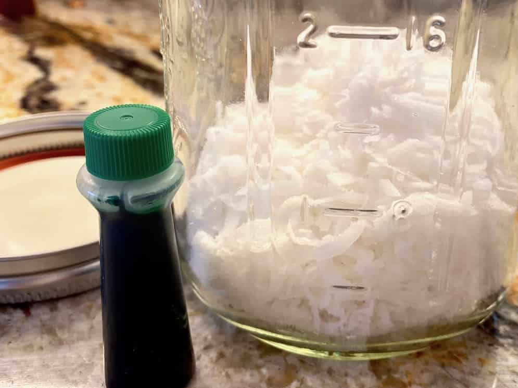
1. how far away is the shredded coconut @ (x=354, y=197) from the camera in this shot
Measure in inches.
Roughly 9.3 inches.
2. how far away is the dark green liquid @ (x=143, y=309) from the camera in this shot
Measure in inches.
Roughly 8.9 inches.
3. how far away is the spot at (x=295, y=203) from the camera in this shot
Measure in inches.
Roughly 9.4 inches.
4. how far away is the green screw cap @ (x=127, y=142) from the camera in this shot
Measure in inches.
Roughly 8.3 inches.
